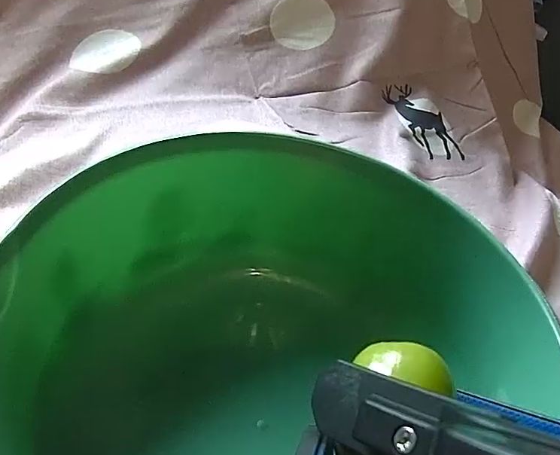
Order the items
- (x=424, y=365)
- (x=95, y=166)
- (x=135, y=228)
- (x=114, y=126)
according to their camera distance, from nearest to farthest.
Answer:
(x=424, y=365), (x=95, y=166), (x=135, y=228), (x=114, y=126)

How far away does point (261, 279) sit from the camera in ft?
0.756

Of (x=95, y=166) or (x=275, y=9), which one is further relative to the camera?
(x=275, y=9)

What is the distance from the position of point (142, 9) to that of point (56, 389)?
384 millimetres

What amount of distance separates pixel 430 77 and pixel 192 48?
244 mm

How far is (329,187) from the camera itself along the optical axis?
8.44 inches

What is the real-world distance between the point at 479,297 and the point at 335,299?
2.85 inches

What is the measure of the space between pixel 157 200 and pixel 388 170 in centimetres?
10.3

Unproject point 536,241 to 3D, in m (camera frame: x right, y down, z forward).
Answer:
(0.189, 0.005, 0.308)

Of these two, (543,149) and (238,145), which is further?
(543,149)

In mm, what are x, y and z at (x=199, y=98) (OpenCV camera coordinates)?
(-75, -114, 394)

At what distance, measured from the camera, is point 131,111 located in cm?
36.0

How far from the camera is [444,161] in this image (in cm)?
41.1

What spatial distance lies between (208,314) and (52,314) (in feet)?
0.251

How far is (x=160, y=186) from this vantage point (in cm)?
19.9

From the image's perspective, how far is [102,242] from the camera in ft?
0.618

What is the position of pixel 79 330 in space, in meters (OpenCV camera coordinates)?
(-0.087, 0.038, 0.181)

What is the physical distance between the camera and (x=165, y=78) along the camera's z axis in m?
0.399

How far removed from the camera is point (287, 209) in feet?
0.735

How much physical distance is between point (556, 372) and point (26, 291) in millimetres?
192

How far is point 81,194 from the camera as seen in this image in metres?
0.169

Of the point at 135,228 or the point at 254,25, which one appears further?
the point at 254,25

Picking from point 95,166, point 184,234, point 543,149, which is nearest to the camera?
point 95,166
